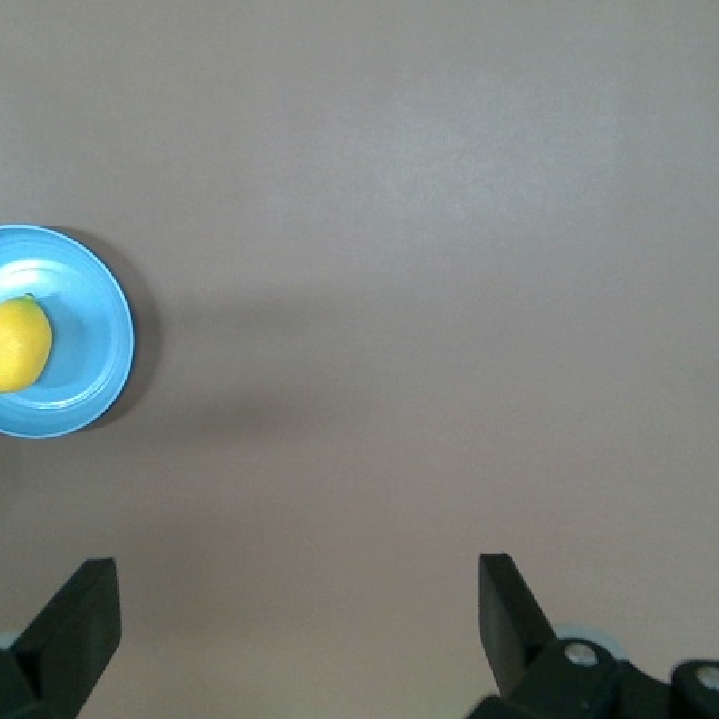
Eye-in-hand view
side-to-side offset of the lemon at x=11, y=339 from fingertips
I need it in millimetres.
262 left
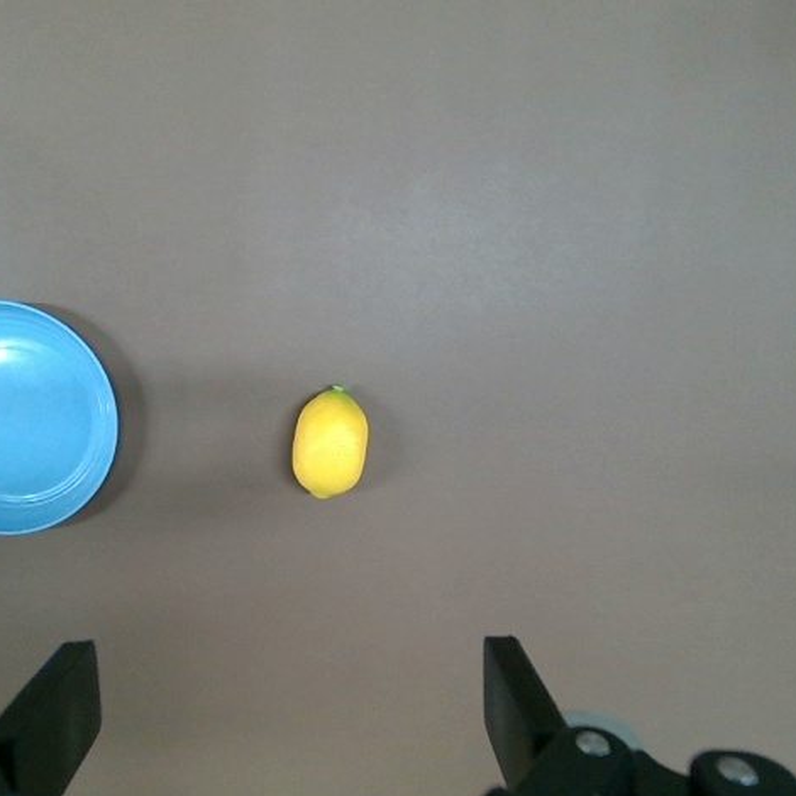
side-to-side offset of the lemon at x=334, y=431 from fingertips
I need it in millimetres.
13 right
